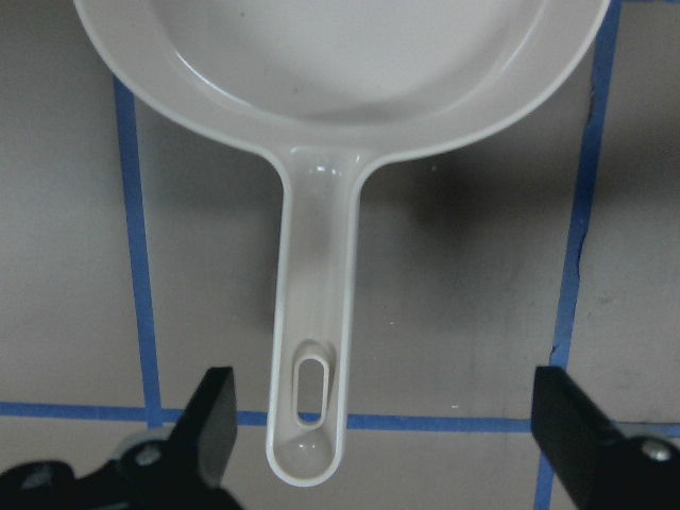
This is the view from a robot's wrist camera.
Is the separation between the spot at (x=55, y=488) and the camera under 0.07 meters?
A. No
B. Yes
A

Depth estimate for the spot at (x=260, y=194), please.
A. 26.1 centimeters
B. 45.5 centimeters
A

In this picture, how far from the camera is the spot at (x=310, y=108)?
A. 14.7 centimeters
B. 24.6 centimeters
B

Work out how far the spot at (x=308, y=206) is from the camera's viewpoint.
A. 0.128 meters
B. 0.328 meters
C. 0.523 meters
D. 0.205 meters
D

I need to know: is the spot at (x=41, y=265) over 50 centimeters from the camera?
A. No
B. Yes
A

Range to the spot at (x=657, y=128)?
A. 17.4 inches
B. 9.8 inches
B

